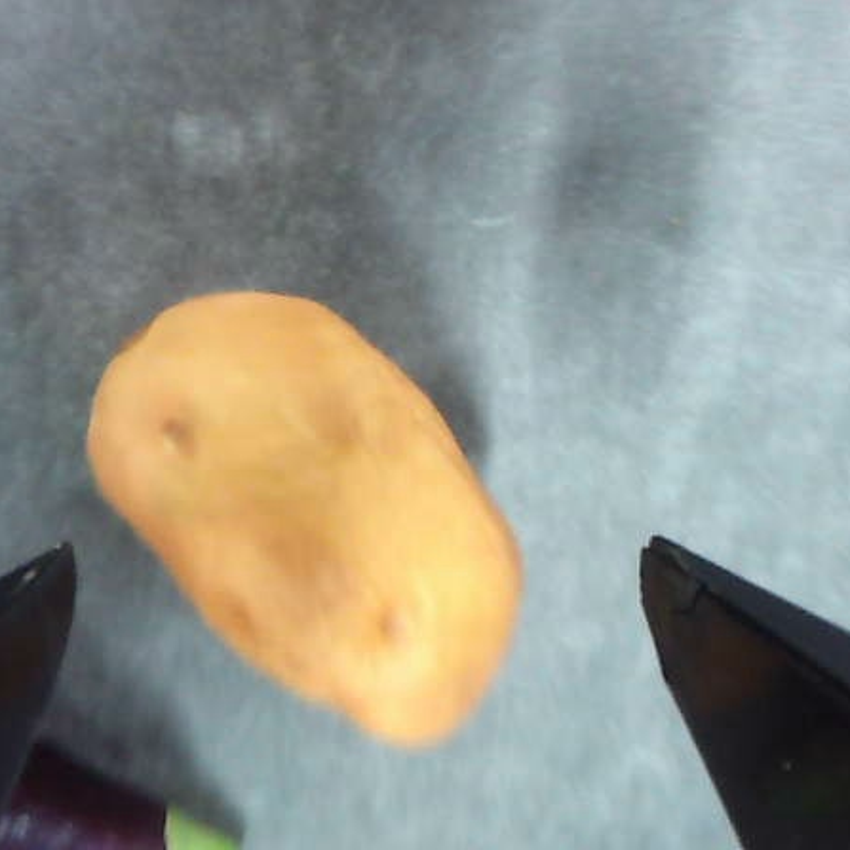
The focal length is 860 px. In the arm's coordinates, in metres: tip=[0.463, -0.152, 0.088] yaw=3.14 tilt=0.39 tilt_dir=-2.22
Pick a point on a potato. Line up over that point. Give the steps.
Potato: at (305, 493)
Spot straight below the gripper: (338, 547)
Gap right in the picture ≈ -0.006 m
Gap up in the picture ≈ 0.009 m
Picture right, in the arm's axes = (cos(yaw), sin(yaw)) = (cos(3.14), sin(3.14)) = (-1.000, 0.002)
Picture up, in the arm's axes = (-sin(yaw), cos(yaw)) = (-0.002, -1.000)
Move = gap right · picture right + gap up · picture up = -0.006 · (-1.000, 0.002) + 0.009 · (-0.002, -1.000) = (0.006, -0.009) m
Goal = tip + move = (0.463, -0.152) + (0.006, -0.009) = (0.469, -0.161) m
Distance to move = √(0.006² + (-0.009)²) = 0.011 m
Already lined up (within 0.02 m)? 0.011 < 0.02, so yes
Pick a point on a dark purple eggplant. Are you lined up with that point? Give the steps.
Dark purple eggplant: at (65, 807)
Spot straight below the gripper: (338, 547)
Gap right in the picture ≈ -0.049 m
Gap up in the picture ≈ -0.056 m
Picture right, in the arm's axes = (cos(yaw), sin(yaw)) = (cos(3.14), sin(3.14)) = (-1.000, 0.002)
Picture up, in the arm's axes = (-sin(yaw), cos(yaw)) = (-0.002, -1.000)
Move = gap right · picture right + gap up · picture up = -0.049 · (-1.000, 0.002) + (-0.056) · (-0.002, -1.000) = (0.049, 0.056) m
Goal = tip + move = (0.463, -0.152) + (0.049, 0.056) = (0.512, -0.096) m
Distance to move = √(0.049² + 0.056²) = 0.074 m
Lined up (within 0.02 m)? 0.074 ≥ 0.02, so no
